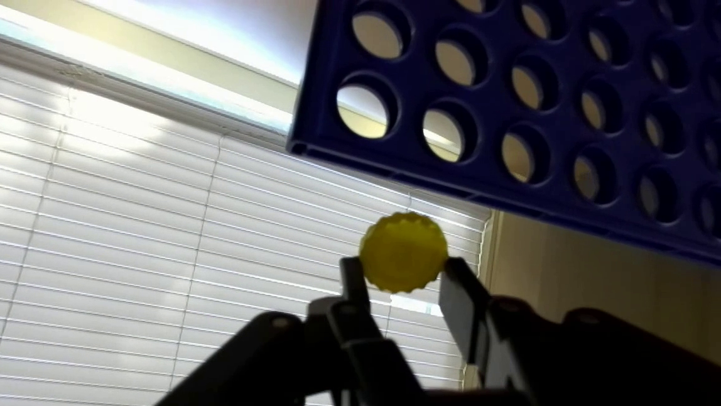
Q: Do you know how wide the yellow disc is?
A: about 0.030 m
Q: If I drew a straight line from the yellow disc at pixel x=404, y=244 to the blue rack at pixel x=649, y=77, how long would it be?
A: about 0.144 m
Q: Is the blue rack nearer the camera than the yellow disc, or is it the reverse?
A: the yellow disc
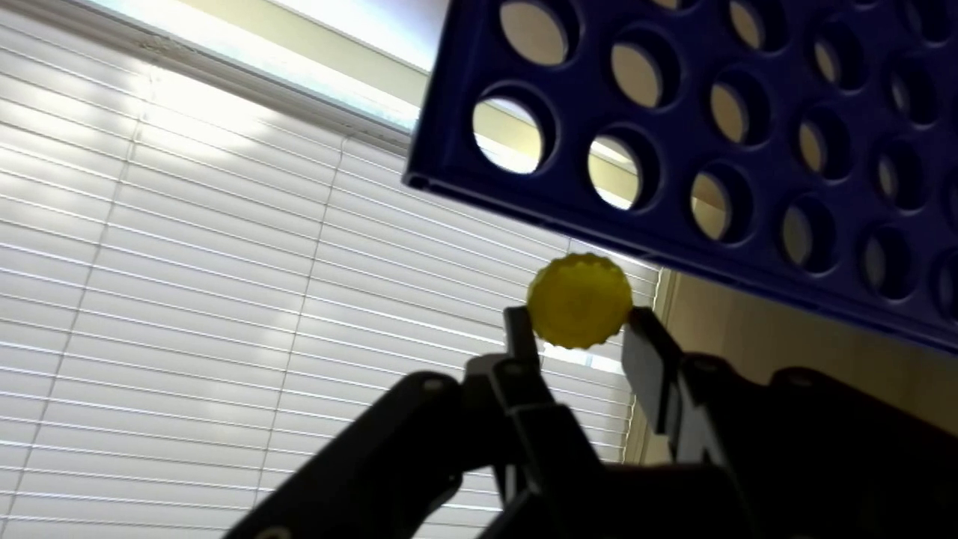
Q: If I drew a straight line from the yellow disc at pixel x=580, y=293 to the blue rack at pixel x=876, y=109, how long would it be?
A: about 0.122 m
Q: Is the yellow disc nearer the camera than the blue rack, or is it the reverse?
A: the yellow disc
